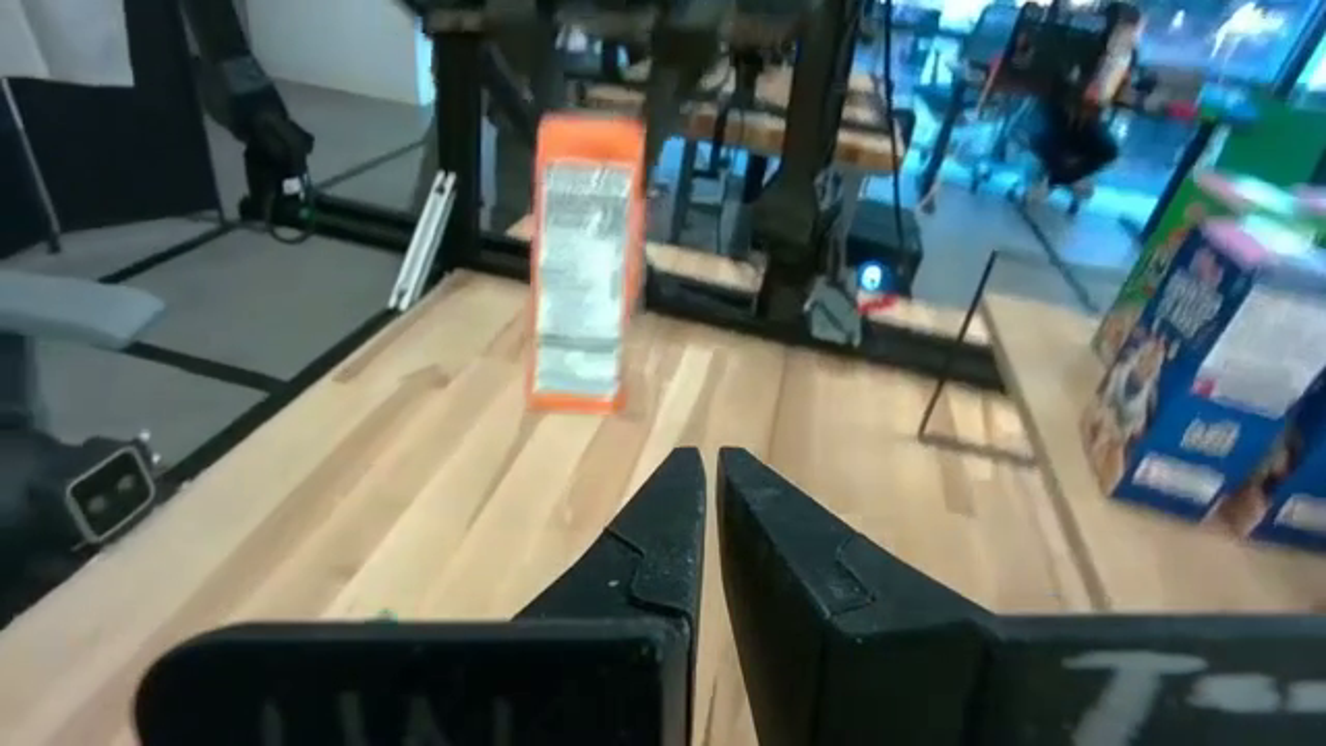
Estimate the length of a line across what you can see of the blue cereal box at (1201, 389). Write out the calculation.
Real size ≈ 13.2 cm
Edges: (1134, 501), (1293, 237)
Apparent size = √((1293 - 1134)² + (501 - 237)²) = 308 px
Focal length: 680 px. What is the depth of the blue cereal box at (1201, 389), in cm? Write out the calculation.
Distance from the camera = focal length · real size / apparent size = 680 · 13.2 / 308 = 29.1 cm
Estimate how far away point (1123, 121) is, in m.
3.93
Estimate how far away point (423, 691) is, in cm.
3.5
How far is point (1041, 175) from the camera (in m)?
4.19
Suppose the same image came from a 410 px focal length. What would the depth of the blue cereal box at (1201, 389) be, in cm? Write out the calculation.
Distance from the camera = focal length · real size / apparent size = 410 · 13.2 / 308 = 17.6 cm
